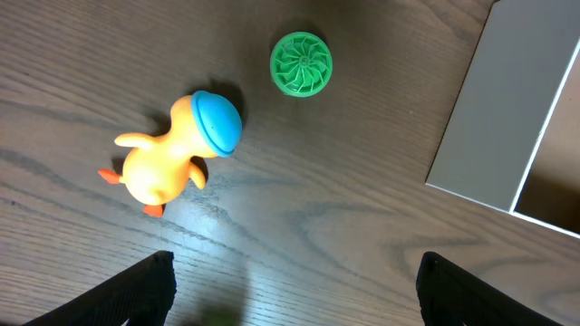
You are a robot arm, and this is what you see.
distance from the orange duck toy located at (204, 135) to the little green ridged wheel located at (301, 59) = 97 mm.
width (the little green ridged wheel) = 50 mm.
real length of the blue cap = 49 mm.
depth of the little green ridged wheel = 235 mm.
